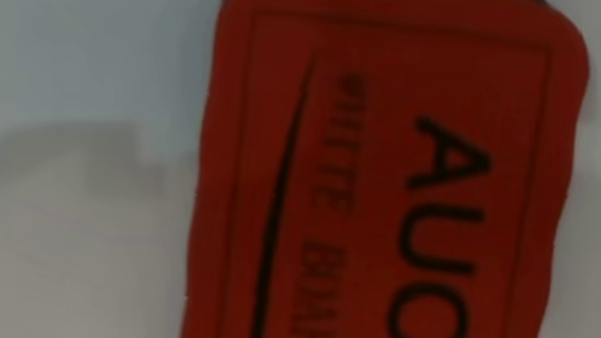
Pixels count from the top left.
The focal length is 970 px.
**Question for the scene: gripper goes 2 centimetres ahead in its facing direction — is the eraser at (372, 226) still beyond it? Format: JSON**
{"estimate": true}

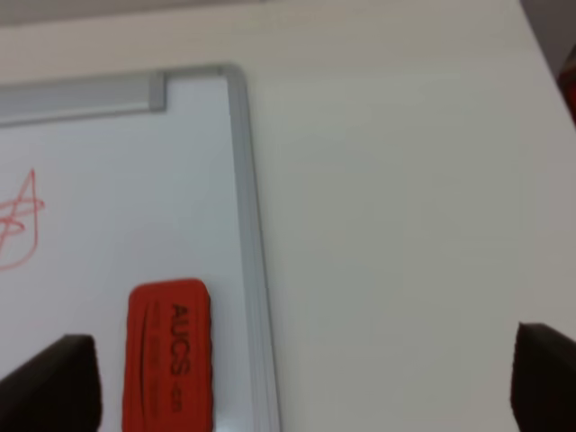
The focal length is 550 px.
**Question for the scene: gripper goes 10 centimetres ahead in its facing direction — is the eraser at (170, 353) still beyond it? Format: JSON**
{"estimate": true}

